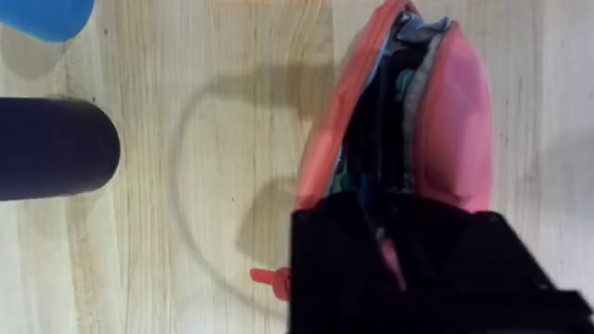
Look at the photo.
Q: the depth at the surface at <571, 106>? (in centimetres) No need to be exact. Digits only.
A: 22
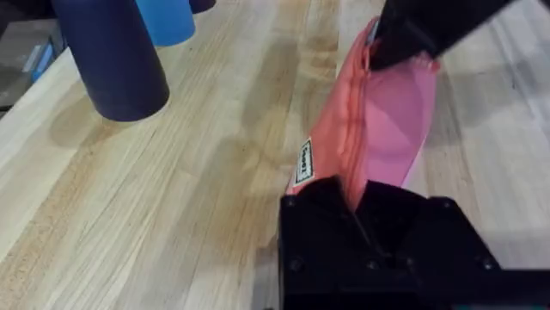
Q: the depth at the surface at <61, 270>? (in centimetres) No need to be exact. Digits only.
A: 23
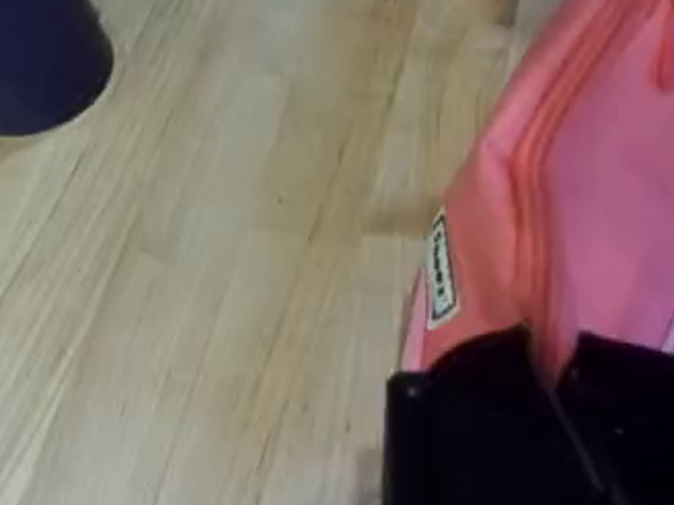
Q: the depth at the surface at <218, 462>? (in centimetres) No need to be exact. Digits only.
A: 26
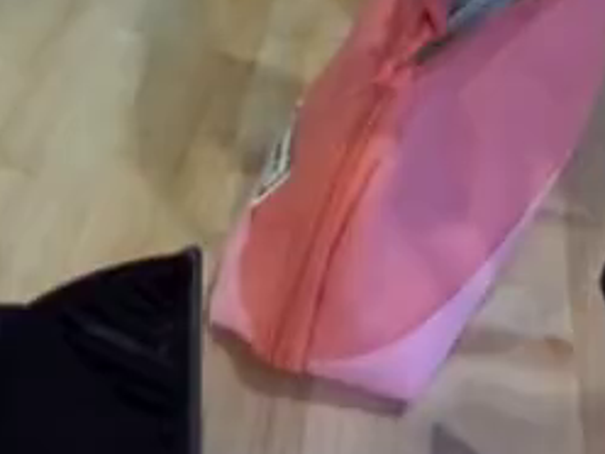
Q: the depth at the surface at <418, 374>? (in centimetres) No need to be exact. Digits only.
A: 28
